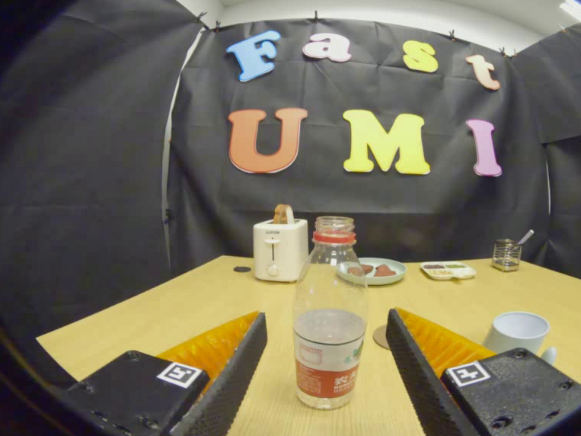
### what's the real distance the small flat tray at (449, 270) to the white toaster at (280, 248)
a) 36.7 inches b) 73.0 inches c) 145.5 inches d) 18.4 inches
d

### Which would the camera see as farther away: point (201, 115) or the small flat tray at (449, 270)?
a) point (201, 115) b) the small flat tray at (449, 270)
a

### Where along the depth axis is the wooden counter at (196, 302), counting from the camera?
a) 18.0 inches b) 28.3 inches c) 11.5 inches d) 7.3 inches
a

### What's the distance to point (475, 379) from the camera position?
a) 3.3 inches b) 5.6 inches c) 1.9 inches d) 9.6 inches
c

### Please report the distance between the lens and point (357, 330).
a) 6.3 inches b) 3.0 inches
a

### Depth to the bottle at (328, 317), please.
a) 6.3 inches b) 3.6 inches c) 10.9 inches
a

